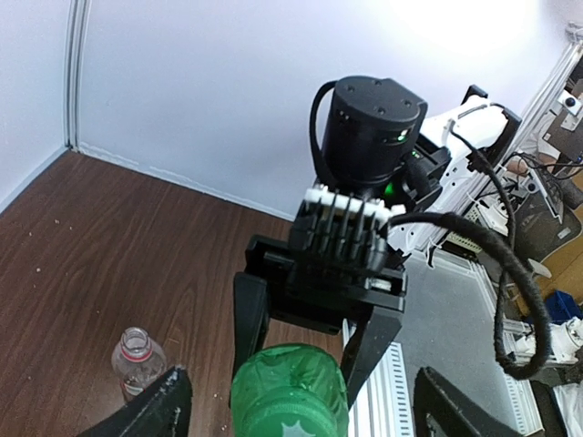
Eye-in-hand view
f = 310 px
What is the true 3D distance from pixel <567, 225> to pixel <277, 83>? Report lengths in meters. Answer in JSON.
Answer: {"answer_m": 2.024}
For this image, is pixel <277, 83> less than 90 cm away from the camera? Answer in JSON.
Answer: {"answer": true}
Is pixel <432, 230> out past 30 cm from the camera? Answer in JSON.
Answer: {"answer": true}
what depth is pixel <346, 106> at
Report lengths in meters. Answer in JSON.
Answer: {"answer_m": 0.169}
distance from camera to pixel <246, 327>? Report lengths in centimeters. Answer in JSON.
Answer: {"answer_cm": 16.0}
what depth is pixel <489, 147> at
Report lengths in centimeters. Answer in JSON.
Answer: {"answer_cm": 38.5}
